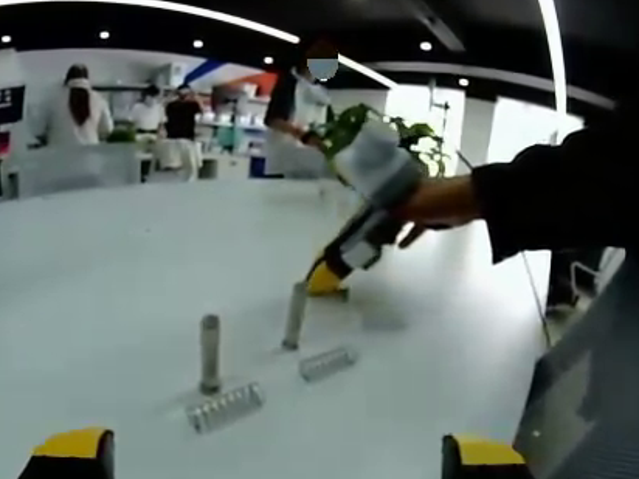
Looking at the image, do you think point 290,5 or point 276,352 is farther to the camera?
point 290,5

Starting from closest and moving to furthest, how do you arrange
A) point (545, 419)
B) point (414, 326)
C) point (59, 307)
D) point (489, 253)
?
point (545, 419) → point (59, 307) → point (414, 326) → point (489, 253)

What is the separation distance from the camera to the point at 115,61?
346.6 cm

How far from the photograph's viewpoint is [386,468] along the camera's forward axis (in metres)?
0.16

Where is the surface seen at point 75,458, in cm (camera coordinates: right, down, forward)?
(-6.5, 5.7, 5.4)

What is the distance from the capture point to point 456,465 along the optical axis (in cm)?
7.5

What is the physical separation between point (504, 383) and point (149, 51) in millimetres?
5181

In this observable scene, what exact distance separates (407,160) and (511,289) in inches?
15.01

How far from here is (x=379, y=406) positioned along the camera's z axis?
214 millimetres

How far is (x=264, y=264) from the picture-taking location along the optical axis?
455 mm

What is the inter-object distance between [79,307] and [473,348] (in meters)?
0.42

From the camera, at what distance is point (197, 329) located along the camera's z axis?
0.28 metres

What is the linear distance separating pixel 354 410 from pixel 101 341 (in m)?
0.21

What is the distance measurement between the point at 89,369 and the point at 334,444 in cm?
18.7

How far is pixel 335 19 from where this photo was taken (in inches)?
144.21

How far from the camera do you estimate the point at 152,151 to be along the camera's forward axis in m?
2.74

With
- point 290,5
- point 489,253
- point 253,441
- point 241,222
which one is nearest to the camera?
point 253,441

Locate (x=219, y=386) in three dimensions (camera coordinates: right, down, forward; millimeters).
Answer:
(-69, 103, 205)

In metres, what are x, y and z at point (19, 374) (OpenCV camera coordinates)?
(-0.226, 0.095, 0.154)

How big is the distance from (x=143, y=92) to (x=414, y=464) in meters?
4.98

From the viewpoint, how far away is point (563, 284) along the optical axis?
94.22 inches

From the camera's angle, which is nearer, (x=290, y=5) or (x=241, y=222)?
(x=241, y=222)

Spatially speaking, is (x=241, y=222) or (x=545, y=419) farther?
(x=241, y=222)
